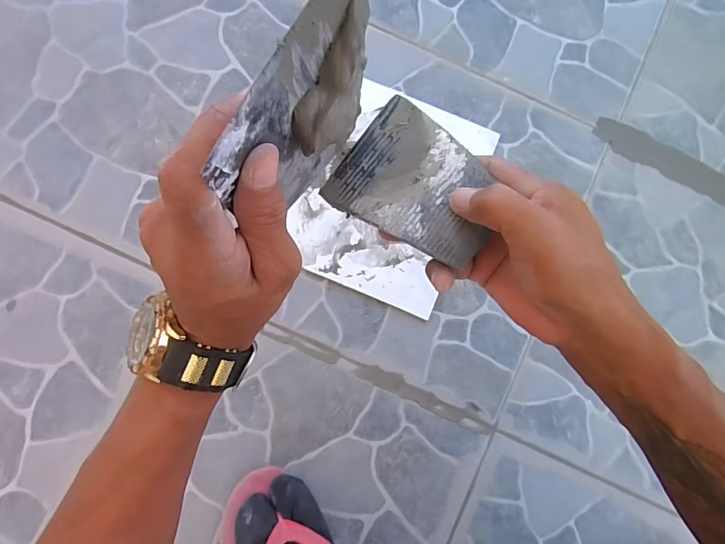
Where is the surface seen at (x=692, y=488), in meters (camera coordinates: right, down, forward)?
(0.197, 0.129, 0.236)

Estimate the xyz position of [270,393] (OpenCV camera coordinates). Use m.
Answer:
(-0.108, 0.142, 0.481)

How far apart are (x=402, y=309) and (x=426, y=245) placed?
25.2 centimetres

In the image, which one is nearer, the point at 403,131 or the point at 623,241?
the point at 403,131

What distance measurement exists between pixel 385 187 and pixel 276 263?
9.4 cm

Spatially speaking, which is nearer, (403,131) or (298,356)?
(403,131)

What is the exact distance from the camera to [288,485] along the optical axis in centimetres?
44.2

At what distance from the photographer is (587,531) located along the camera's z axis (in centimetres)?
47.0

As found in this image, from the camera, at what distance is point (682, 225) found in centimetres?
50.9

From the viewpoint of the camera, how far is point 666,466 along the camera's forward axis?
24.3 centimetres

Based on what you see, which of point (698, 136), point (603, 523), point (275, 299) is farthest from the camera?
point (698, 136)

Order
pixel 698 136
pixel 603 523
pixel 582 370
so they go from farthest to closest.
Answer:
pixel 698 136 → pixel 603 523 → pixel 582 370

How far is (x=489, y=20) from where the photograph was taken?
535mm

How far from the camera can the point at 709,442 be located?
0.222m

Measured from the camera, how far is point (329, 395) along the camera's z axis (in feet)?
1.578

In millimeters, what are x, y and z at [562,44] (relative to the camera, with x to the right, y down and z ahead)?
(267, -303, 533)

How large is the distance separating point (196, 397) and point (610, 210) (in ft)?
1.713

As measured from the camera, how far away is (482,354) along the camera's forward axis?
0.487 metres

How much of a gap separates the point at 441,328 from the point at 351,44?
0.378 meters

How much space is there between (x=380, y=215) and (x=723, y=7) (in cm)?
65.3

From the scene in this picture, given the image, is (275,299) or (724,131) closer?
(275,299)

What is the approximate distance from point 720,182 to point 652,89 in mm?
151

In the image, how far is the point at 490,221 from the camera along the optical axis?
0.219m
